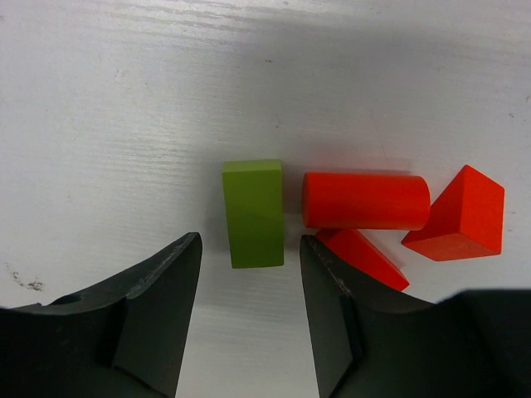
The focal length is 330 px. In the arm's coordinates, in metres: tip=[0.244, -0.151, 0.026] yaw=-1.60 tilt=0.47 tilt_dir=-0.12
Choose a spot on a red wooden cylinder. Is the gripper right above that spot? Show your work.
Red wooden cylinder: pixel (338, 199)
Where the gripper would land: (250, 240)
Error right in the image ≈ 0.035 m
Error up in the image ≈ 0.024 m
Image right, in the arm's axes = (cos(yaw), sin(yaw)) = (cos(-1.60), sin(-1.60)) = (-0.029, -1.000)
Image up, in the arm's axes = (-sin(yaw), cos(yaw)) = (1.000, -0.029)
Move = error right × image right + error up × image up = 0.035 × (-0.029, -1.000) + 0.024 × (1.000, -0.029) = (0.023, -0.036) m
Goal = tip + move = (0.244, -0.151) + (0.023, -0.036) = (0.267, -0.187) m
Distance to move = √(0.023² + (-0.036)²) = 0.043 m
Lined up (within 0.02 m)? 0.043 ≥ 0.02, so no
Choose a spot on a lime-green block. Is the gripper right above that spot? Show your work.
Lime-green block: pixel (251, 182)
Where the gripper would land: (250, 240)
Error right in the image ≈ 0.000 m
Error up in the image ≈ 0.029 m
Image right, in the arm's axes = (cos(yaw), sin(yaw)) = (cos(-1.60), sin(-1.60)) = (-0.029, -1.000)
Image up, in the arm's axes = (-sin(yaw), cos(yaw)) = (1.000, -0.029)
Move = error right × image right + error up × image up = 0.000 × (-0.029, -1.000) + 0.029 × (1.000, -0.029) = (0.029, -0.001) m
Goal = tip + move = (0.244, -0.151) + (0.029, -0.001) = (0.273, -0.152) m
Distance to move = √(0.029² + (-0.001)²) = 0.029 m
Lined up (within 0.02 m)? 0.029 ≥ 0.02, so no
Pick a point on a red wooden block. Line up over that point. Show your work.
Red wooden block: pixel (463, 228)
Where the gripper would land: (250, 240)
Error right in the image ≈ 0.090 m
Error up in the image ≈ 0.012 m
Image right, in the arm's axes = (cos(yaw), sin(yaw)) = (cos(-1.60), sin(-1.60)) = (-0.029, -1.000)
Image up, in the arm's axes = (-sin(yaw), cos(yaw)) = (1.000, -0.029)
Move = error right × image right + error up × image up = 0.090 × (-0.029, -1.000) + 0.012 × (1.000, -0.029) = (0.009, -0.090) m
Goal = tip + move = (0.244, -0.151) + (0.009, -0.090) = (0.253, -0.241) m
Distance to move = √(0.009² + (-0.090)²) = 0.090 m
Lined up before the move (within 0.02 m)? 0.090 ≥ 0.02, so no
